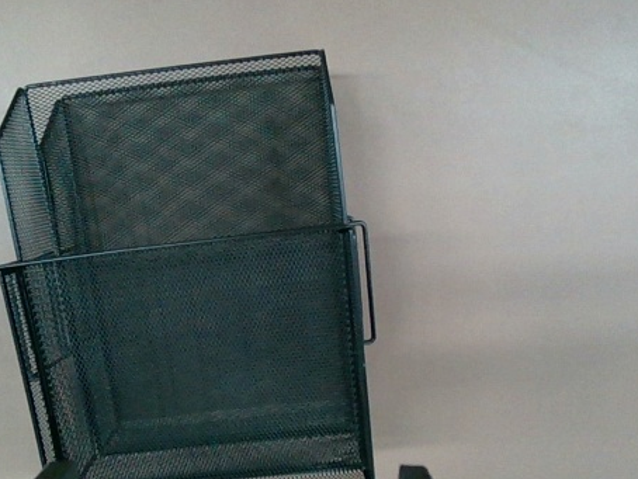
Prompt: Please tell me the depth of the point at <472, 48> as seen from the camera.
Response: 51.0 cm

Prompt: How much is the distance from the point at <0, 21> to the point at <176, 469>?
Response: 42.9 cm

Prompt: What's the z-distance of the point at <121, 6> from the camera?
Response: 49.1 cm

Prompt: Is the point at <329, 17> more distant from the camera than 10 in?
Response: yes

